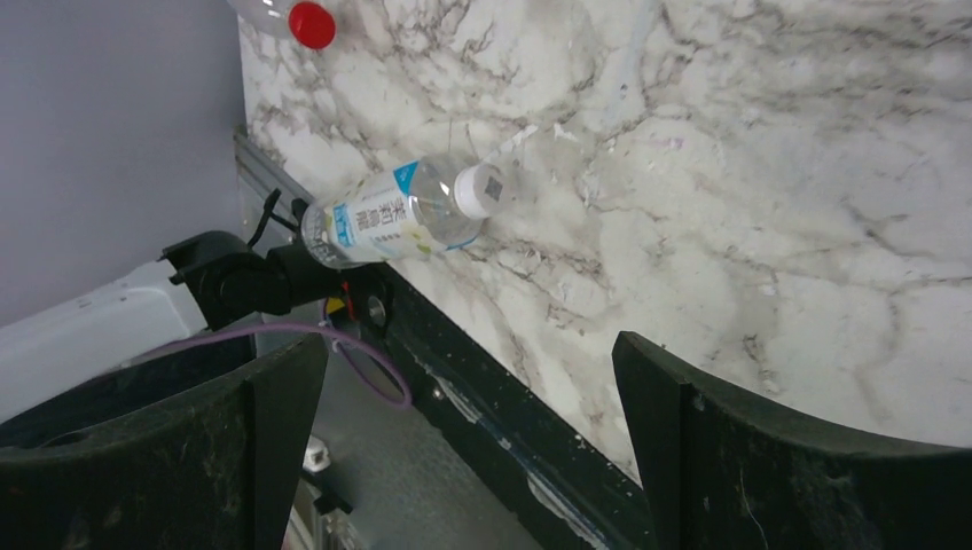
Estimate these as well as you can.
Which is farther away in this picture, the blue label @ 342,226 or the white bottle @ 413,212?
The blue label.
Hey, how wide's the white bottle @ 413,212?
56 millimeters.
Calculate the distance from the white bottle @ 413,212 to the blue label @ 342,226.
92 millimeters.
